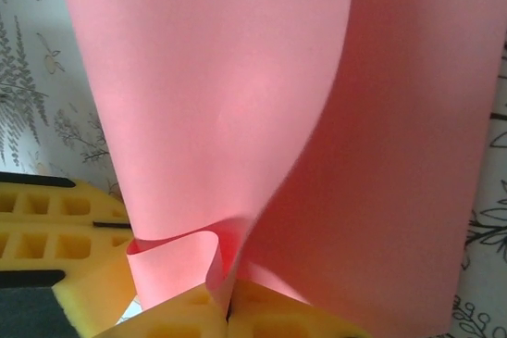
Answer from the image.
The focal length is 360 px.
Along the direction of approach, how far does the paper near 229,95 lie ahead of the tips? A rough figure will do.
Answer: 0.01 meters.
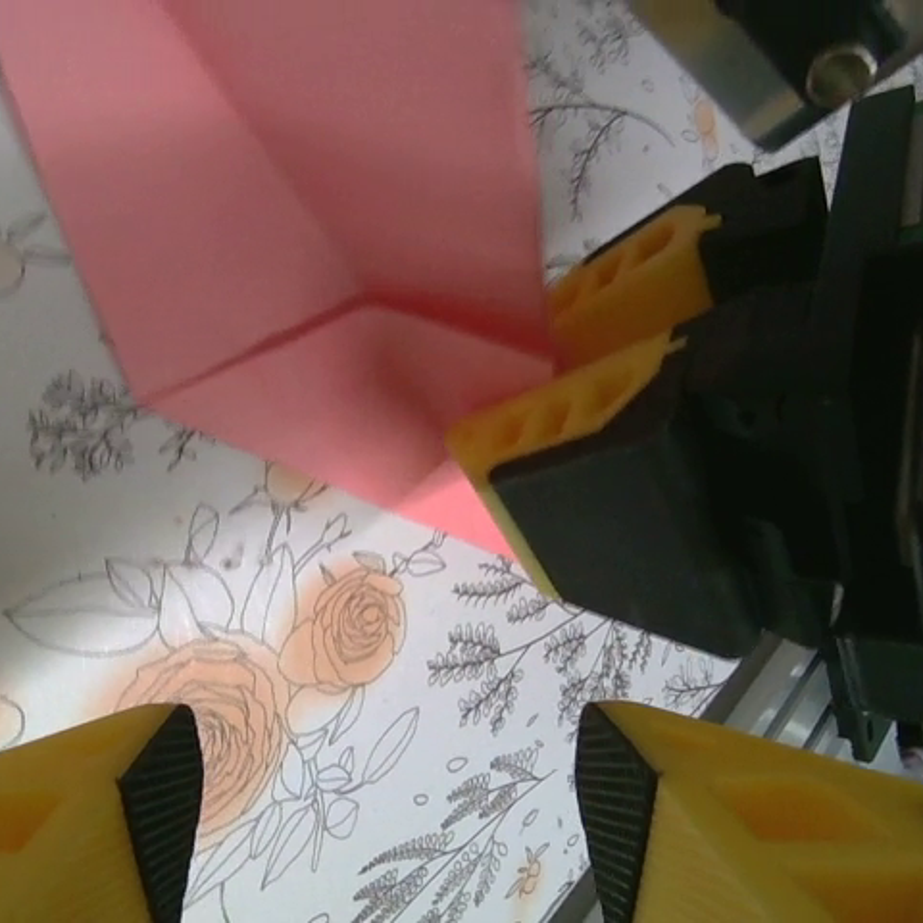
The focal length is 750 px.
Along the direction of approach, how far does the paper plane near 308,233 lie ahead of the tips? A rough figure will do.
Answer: 0.09 meters.
